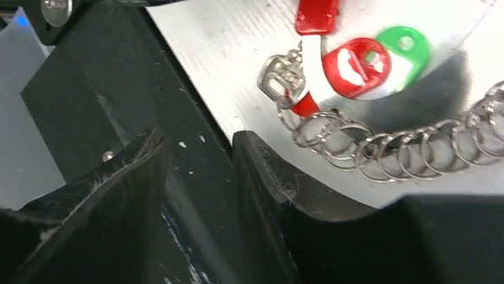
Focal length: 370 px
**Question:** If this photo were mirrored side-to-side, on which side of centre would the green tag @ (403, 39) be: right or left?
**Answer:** left

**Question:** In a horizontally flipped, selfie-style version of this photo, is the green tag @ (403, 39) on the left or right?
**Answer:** left

